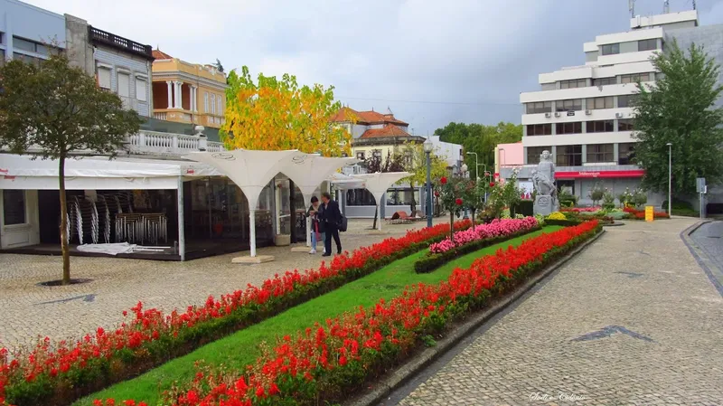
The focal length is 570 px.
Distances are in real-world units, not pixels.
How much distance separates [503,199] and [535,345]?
51.7 feet

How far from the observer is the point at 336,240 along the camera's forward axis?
668 inches

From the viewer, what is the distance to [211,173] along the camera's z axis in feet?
53.4

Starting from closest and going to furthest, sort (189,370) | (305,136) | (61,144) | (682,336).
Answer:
(189,370), (682,336), (61,144), (305,136)

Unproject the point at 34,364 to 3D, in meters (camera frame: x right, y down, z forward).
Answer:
(-3.05, 1.51, 5.36)

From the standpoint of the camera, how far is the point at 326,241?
16.6 metres

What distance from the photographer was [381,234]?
2483cm

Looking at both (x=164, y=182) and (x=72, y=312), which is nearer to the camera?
(x=72, y=312)

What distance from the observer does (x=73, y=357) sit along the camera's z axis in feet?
18.2

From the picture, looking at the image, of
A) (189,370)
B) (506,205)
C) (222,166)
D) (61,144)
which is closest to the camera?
(189,370)

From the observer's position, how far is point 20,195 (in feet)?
62.1

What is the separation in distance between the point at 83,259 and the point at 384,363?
12.9 metres

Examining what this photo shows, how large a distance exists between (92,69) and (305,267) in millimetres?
19014

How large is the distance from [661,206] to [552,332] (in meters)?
54.2

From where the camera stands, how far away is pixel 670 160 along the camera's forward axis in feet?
150

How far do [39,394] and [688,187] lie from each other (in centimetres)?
5326

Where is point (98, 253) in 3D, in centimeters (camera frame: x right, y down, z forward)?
(-772, 149, 1689)

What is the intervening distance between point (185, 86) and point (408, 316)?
32.5m

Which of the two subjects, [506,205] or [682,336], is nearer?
[682,336]

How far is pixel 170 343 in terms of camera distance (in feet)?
21.6

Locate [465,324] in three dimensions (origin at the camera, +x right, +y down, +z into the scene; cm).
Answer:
(148, 172, 816)

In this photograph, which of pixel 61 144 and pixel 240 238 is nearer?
pixel 61 144

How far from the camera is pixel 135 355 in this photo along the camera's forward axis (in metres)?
6.15
